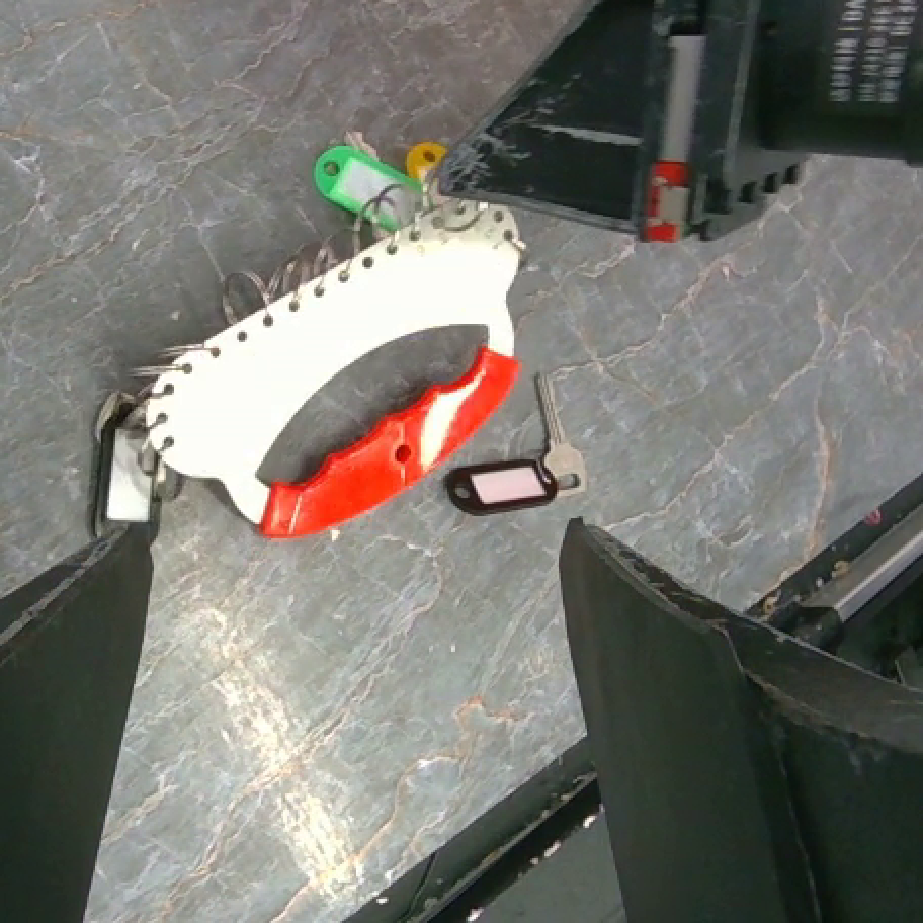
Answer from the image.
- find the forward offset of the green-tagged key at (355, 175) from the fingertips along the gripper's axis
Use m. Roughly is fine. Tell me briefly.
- About 0.21m, forward only.
